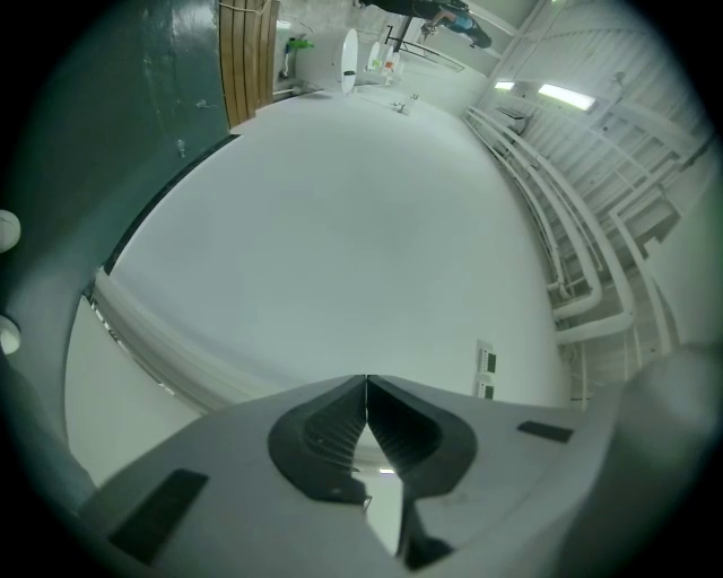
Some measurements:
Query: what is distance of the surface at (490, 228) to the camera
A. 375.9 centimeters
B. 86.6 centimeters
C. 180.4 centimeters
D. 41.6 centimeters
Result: B. 86.6 centimeters
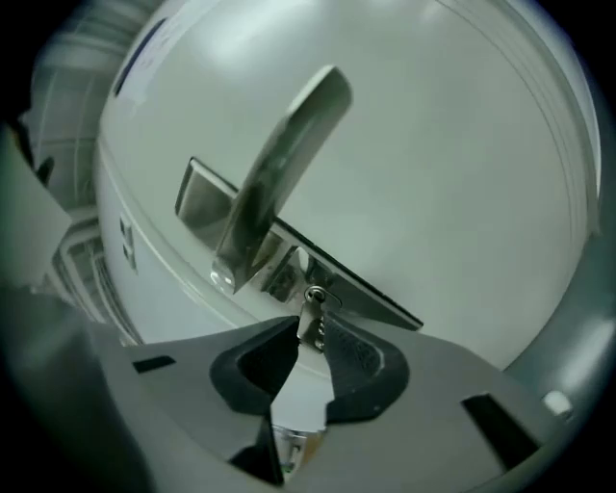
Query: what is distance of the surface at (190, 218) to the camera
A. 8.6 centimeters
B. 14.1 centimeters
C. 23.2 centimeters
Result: B. 14.1 centimeters
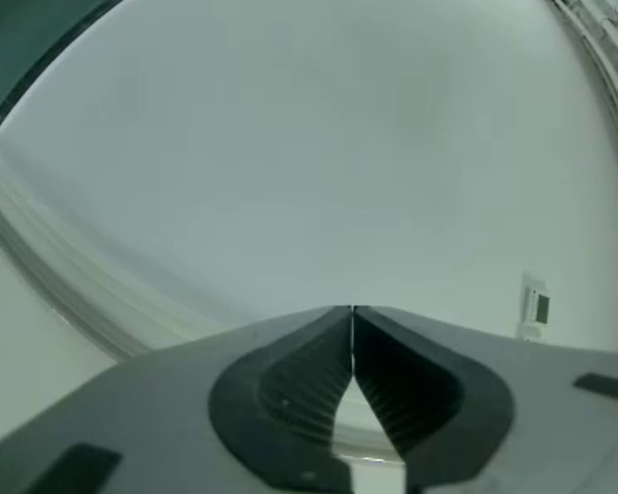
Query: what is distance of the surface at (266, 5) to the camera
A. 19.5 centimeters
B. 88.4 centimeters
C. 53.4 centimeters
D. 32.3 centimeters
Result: C. 53.4 centimeters
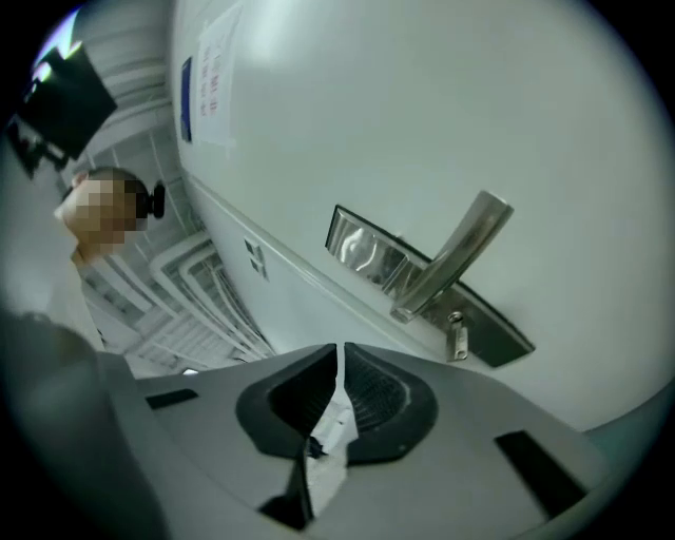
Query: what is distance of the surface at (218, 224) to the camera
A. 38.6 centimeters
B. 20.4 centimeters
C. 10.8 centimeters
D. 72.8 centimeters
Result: D. 72.8 centimeters
